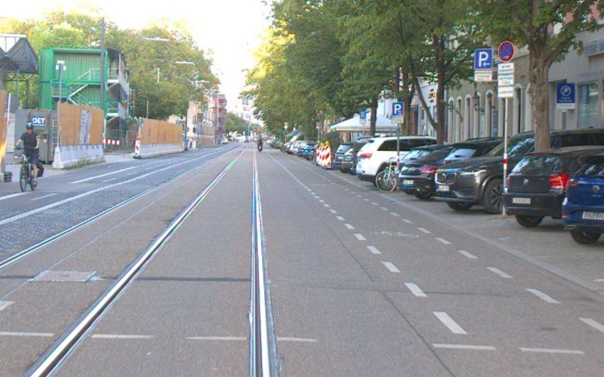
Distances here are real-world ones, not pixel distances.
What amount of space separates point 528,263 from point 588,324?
4.91 metres

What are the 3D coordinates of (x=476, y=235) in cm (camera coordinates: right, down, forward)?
(310, 79, 1837)

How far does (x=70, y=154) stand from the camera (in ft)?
170

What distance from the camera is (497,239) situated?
1750cm

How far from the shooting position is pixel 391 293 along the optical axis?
1079 centimetres

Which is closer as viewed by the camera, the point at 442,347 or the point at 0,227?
the point at 442,347

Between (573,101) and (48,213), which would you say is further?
(573,101)

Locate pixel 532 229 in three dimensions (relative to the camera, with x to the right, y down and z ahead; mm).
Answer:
(4215, 718, 18951)

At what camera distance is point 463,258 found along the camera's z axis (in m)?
14.5

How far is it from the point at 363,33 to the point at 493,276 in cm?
2285

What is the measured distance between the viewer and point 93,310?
9.25 metres

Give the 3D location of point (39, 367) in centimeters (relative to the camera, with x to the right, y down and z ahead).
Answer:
(-176, 114, 696)

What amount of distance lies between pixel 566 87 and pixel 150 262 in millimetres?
24501

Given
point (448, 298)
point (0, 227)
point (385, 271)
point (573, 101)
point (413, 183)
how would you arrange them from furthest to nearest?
1. point (573, 101)
2. point (413, 183)
3. point (0, 227)
4. point (385, 271)
5. point (448, 298)

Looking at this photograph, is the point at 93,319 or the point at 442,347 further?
the point at 93,319

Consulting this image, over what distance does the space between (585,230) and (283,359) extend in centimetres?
963

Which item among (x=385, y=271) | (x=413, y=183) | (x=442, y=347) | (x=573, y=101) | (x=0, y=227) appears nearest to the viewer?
(x=442, y=347)

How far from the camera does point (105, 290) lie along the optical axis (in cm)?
1041

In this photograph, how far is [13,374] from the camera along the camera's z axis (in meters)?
6.76

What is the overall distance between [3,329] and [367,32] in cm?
2732

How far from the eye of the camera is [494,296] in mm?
11132

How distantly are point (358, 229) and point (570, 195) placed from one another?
395 cm

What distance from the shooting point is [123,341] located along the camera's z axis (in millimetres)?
7861
